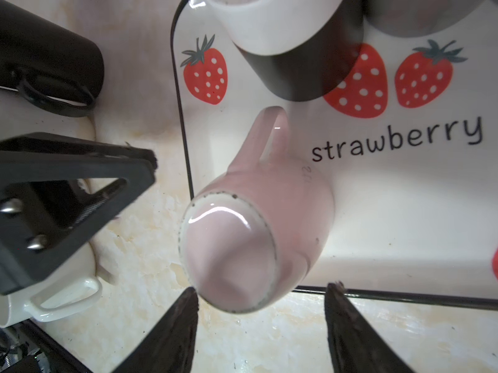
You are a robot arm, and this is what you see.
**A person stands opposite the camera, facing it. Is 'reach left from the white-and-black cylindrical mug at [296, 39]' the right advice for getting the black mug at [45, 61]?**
no

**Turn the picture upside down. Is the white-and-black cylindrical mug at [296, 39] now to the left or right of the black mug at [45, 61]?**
left

